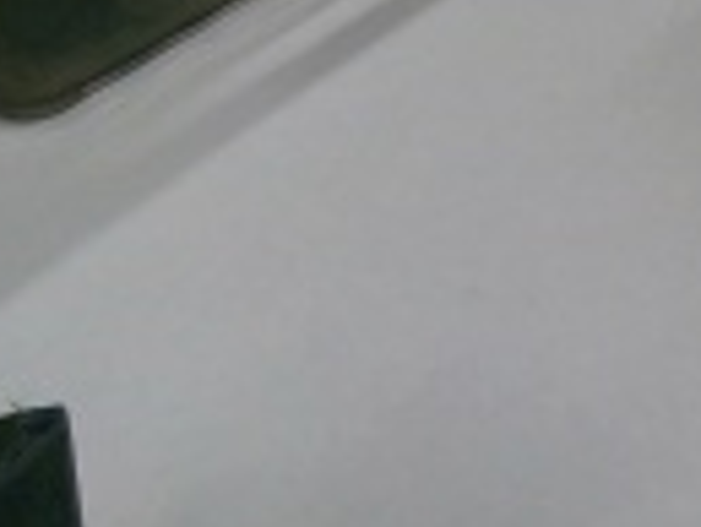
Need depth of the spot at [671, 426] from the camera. It's 18.1 cm away.
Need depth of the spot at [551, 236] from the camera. It's 21.5 cm away.
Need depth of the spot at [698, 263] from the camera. It's 20.8 cm away.
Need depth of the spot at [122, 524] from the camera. It's 17.1 cm away.
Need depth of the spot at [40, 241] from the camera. It's 21.6 cm away.
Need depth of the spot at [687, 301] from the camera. It's 20.1 cm away.
